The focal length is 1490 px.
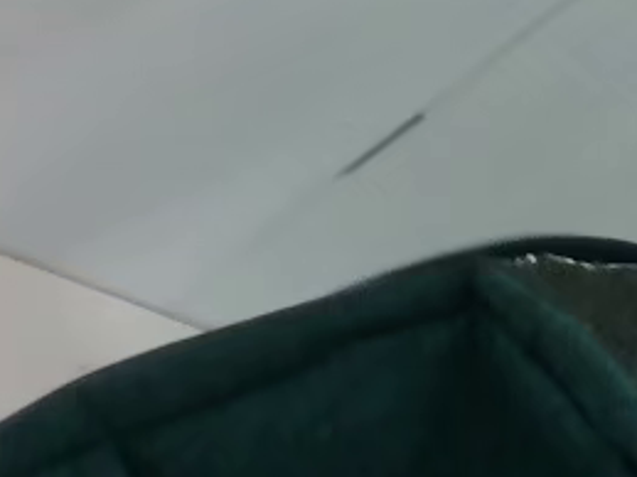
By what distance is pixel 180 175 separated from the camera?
55.9cm

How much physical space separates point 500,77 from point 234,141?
12.0 centimetres

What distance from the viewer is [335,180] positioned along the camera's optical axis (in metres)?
0.613

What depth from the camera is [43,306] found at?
55.7 cm

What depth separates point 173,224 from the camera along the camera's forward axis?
1.918 feet

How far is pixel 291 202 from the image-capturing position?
61.3 centimetres

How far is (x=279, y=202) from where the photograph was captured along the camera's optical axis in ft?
1.993

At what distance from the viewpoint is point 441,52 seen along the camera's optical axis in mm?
571

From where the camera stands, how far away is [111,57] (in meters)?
0.484

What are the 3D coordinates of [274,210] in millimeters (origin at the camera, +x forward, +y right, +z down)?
(612, -18, -11)

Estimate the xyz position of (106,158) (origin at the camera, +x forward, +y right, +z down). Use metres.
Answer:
(0.529, -0.072, -0.028)

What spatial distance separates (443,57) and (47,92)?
6.40 inches

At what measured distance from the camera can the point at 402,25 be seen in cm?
54.5

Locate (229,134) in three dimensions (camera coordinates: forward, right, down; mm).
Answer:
(550, -32, -38)

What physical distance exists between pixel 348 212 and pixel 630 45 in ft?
0.467
